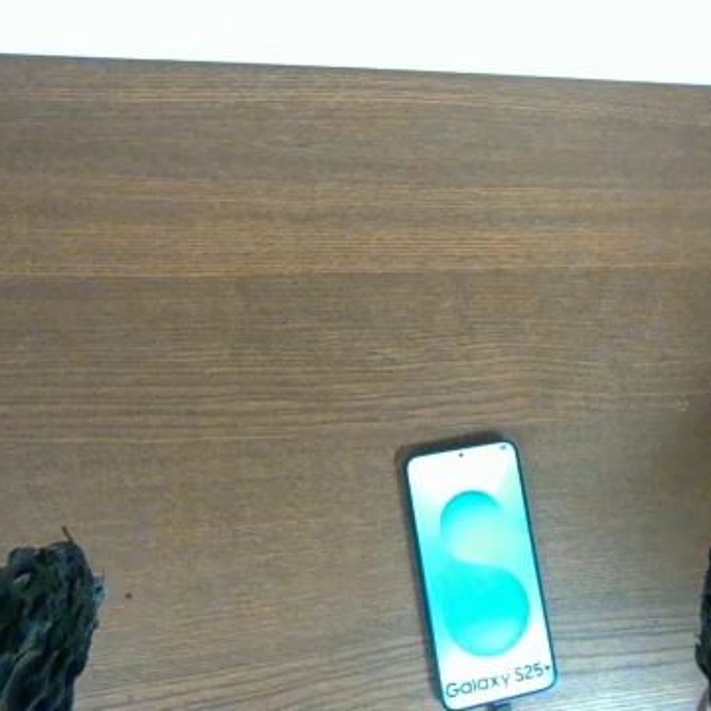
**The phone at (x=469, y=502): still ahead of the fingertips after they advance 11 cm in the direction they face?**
Yes

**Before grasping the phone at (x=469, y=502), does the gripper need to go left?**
No

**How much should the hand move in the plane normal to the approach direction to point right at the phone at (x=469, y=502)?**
3.7 cm to the right and 19.1 cm down

